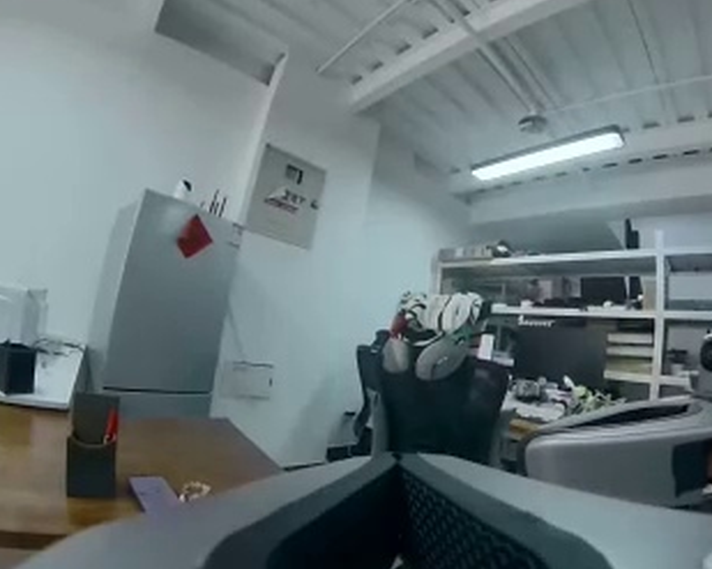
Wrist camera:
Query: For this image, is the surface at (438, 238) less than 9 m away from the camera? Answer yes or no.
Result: yes
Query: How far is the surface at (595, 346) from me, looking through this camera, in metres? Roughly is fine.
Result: 1.88
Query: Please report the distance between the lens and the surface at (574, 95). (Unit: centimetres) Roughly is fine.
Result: 212
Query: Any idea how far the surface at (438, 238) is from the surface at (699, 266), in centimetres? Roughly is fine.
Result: 241
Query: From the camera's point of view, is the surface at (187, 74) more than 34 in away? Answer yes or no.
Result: yes
